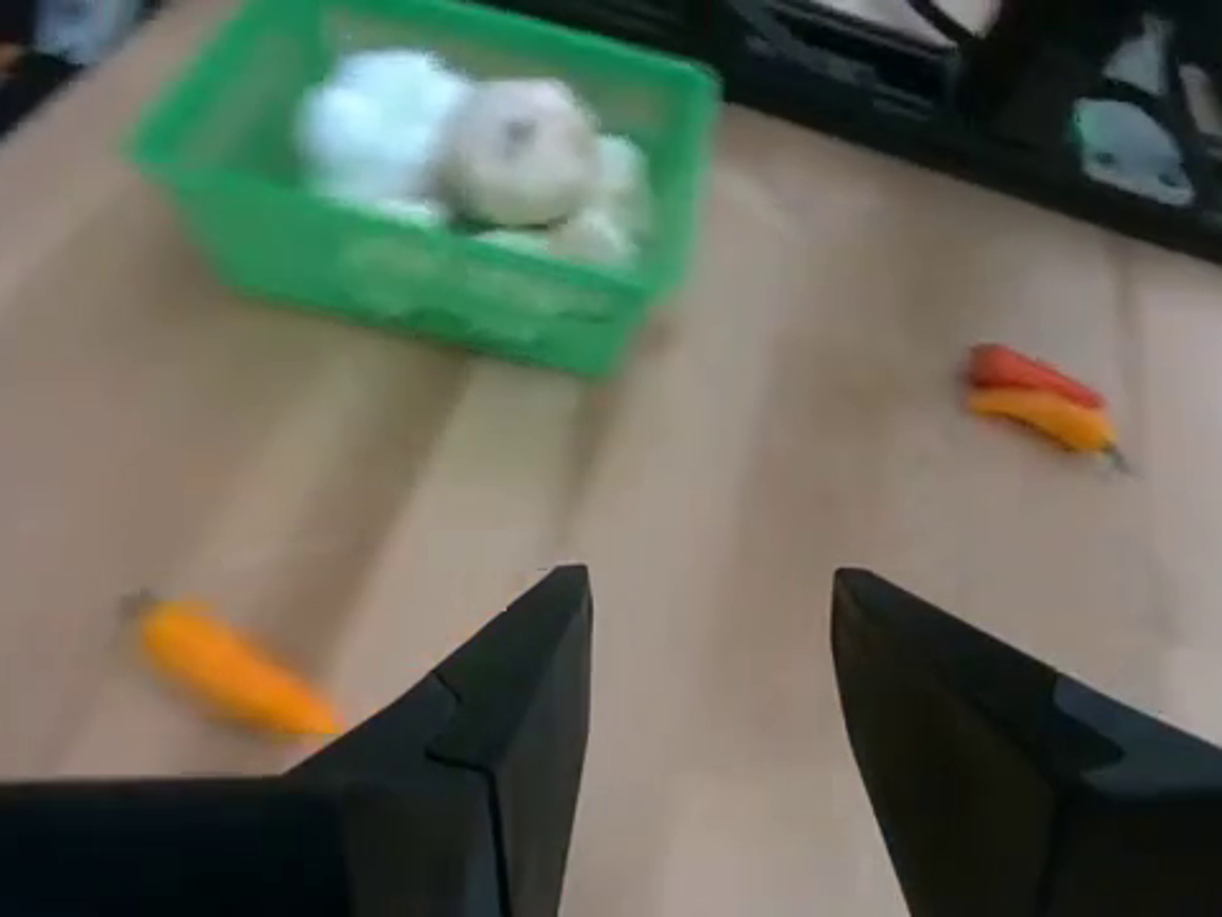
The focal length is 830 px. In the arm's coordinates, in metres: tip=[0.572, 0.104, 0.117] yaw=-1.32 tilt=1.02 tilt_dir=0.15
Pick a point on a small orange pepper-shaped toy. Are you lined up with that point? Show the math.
Small orange pepper-shaped toy: pixel (197, 648)
Going straight down, the gripper lands at: (599, 820)
Gap right in the image ≈ -0.098 m
Gap up in the image ≈ 0.029 m
Image right, in the arm's axes = (cos(yaw), sin(yaw)) = (cos(-1.32), sin(-1.32)) = (0.248, -0.969)
Image up, in the arm's axes = (-sin(yaw), cos(yaw)) = (0.969, 0.248)
Move = gap right · image right + gap up · image up = -0.098 · (0.248, -0.969) + 0.029 · (0.969, 0.248) = (0.004, 0.102) m
Goal = tip + move = (0.572, 0.104) + (0.004, 0.102) = (0.576, 0.206) m
Distance to move = √(0.004² + 0.102²) = 0.102 m
Lined up (within 0.02 m)? 0.102 ≥ 0.02, so no
